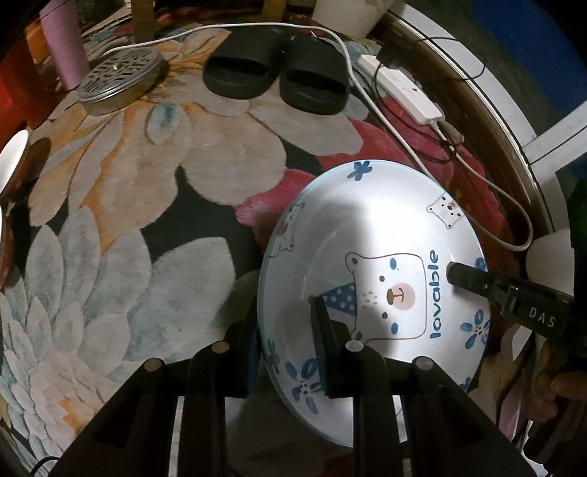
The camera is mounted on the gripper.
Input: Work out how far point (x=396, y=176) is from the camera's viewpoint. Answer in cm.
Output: 13.8 cm
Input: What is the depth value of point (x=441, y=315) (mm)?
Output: 144 mm
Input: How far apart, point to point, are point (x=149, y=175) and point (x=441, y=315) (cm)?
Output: 28.8 cm
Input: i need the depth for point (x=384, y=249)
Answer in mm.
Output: 147 mm
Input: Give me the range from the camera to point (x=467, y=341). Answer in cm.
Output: 12.9 cm
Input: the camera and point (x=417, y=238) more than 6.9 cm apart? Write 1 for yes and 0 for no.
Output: 1
